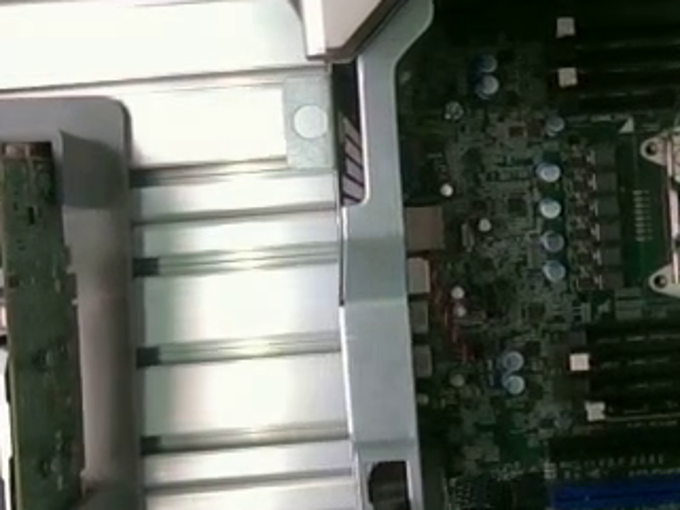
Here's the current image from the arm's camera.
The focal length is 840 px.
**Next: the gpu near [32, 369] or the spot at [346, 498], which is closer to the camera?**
gpu near [32, 369]

